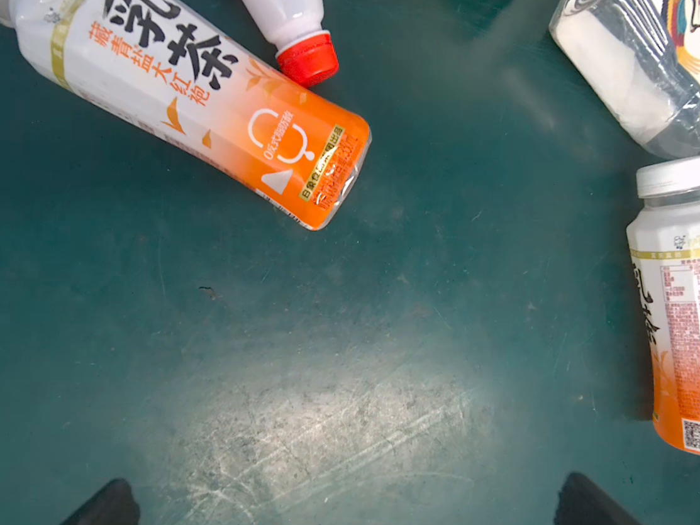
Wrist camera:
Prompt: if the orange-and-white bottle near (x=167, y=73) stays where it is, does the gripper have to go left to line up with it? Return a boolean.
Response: True

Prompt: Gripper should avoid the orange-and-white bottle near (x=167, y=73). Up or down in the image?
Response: Down.

